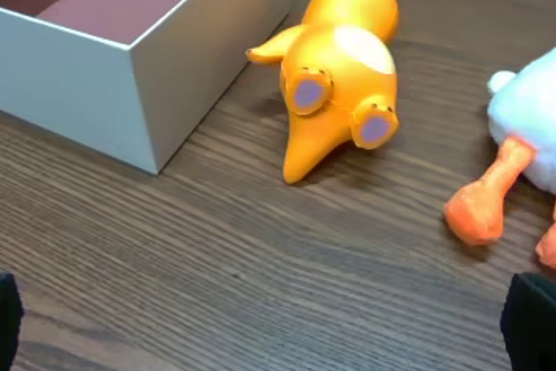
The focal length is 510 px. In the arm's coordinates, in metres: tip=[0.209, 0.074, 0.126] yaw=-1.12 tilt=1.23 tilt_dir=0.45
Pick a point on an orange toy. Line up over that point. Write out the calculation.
Orange toy: at (330, 54)
Spot straight below the gripper: below the picture
Gap right in the picture ≈ 0.039 m
Gap up in the picture ≈ 0.169 m
Picture right, in the arm's axes = (cos(yaw), sin(yaw)) = (cos(-1.12), sin(-1.12)) = (0.436, -0.900)
Picture up, in the arm's axes = (-sin(yaw), cos(yaw)) = (0.900, 0.436)
Move = gap right × picture right + gap up × picture up = 0.039 × (0.436, -0.900) + 0.169 × (0.900, 0.436) = (0.169, 0.039) m
New position = tip + move = (0.209, 0.074) + (0.169, 0.039) = (0.378, 0.113) m
Distance to move = √(0.169² + 0.039²) = 0.173 m
Lined up to begin with (within 0.02 m)? 0.173 ≥ 0.02, so no
